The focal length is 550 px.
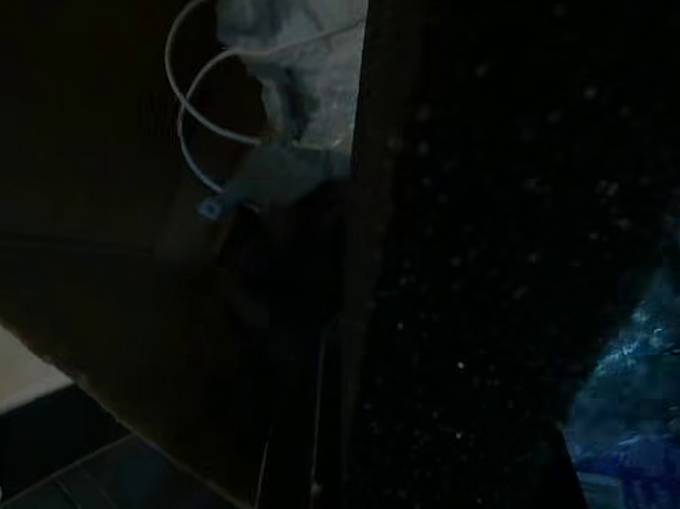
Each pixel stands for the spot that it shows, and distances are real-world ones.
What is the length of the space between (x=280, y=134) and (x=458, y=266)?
357 mm

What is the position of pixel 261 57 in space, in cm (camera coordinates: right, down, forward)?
(-5.6, -14.0, 39.2)

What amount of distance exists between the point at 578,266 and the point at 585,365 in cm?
1.2

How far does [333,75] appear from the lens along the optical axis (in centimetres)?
36.4

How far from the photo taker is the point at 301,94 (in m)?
0.384

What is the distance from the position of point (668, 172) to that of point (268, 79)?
0.371m

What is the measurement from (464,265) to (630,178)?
1.6 centimetres

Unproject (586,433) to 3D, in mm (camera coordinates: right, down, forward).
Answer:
(83, 60, 187)

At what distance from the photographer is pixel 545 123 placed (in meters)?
0.047

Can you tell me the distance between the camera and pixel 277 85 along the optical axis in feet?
1.276

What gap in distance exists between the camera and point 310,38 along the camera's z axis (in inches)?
14.69

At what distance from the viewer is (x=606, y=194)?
0.159 ft

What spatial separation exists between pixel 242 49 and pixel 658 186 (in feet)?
1.284

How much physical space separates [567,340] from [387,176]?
2.5 cm

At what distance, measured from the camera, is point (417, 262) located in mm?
51

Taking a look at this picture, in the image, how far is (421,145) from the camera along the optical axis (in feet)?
0.157

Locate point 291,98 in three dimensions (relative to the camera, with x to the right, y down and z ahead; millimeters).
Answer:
(-34, -109, 388)

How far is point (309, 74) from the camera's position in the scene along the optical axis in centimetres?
37.7
